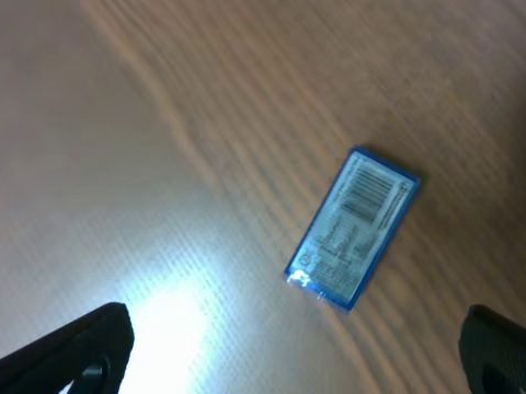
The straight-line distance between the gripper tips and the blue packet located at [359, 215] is 9.9 centimetres.
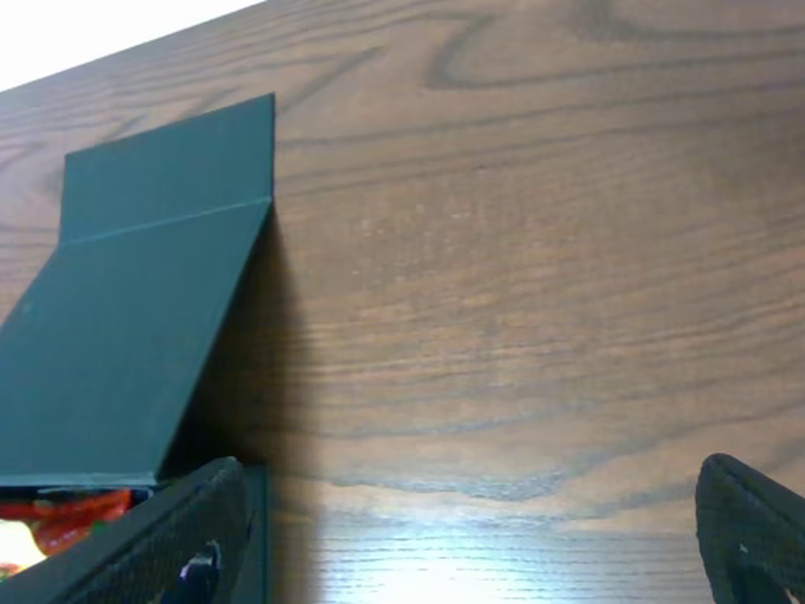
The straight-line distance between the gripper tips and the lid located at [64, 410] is 30.5 centimetres.
